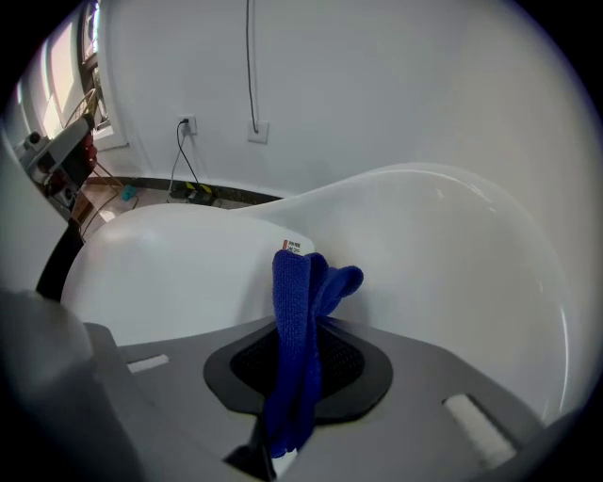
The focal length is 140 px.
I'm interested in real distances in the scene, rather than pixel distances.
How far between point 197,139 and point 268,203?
677 millimetres

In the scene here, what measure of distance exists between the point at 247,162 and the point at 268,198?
0.216 meters

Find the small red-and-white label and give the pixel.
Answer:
[290,248]

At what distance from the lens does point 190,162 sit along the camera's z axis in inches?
22.78

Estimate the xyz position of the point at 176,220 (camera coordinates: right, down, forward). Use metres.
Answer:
(-0.184, -0.032, 0.167)

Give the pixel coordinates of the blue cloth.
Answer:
[300,312]

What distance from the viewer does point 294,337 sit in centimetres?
7.7

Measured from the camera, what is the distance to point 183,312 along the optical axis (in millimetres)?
105

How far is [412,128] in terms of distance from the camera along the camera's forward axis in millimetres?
408

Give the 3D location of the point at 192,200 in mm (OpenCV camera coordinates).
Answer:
(-621, -239, 671)

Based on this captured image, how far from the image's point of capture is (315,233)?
0.196 m

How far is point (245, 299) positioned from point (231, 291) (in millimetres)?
17

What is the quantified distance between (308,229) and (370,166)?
595 millimetres

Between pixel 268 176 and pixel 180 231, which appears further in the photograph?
pixel 268 176

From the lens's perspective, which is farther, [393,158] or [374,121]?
[393,158]

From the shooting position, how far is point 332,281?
0.361ft

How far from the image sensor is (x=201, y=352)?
46mm

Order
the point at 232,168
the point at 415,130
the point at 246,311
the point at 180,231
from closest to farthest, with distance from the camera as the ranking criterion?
the point at 246,311 < the point at 180,231 < the point at 415,130 < the point at 232,168

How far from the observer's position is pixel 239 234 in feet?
0.554
